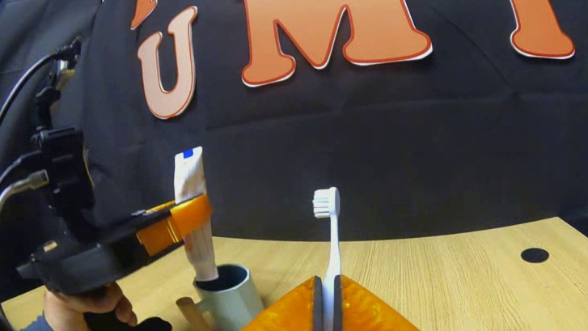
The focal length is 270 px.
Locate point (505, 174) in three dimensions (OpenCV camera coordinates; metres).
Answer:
(0.366, 0.018, 0.342)

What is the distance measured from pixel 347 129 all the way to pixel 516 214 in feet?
1.266

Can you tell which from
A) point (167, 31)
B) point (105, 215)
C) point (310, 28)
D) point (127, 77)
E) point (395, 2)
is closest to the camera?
point (395, 2)

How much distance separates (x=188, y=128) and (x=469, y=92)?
0.616 metres

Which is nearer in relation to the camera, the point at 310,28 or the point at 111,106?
the point at 310,28

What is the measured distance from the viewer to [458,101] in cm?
33.9

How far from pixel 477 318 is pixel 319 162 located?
394 millimetres

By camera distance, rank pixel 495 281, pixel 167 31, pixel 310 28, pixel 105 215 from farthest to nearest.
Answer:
1. pixel 105 215
2. pixel 167 31
3. pixel 310 28
4. pixel 495 281

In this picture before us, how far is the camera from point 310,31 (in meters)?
0.397

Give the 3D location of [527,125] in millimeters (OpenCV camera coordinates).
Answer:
(382, -77, 294)

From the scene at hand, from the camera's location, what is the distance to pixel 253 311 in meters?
0.249

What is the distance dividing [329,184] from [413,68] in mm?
282

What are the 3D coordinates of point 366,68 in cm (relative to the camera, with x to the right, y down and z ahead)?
(11.5, -18.0, 38.4)

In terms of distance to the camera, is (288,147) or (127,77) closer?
(288,147)

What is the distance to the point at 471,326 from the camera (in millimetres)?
182

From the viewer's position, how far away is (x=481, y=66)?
300 millimetres

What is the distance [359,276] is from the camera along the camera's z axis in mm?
365

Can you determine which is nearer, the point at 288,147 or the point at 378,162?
the point at 378,162

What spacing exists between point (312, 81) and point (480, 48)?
296mm

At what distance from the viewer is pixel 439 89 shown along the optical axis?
1.136 ft

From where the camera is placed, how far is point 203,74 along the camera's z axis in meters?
0.539

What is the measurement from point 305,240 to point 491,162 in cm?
42.5

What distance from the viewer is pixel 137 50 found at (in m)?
0.657
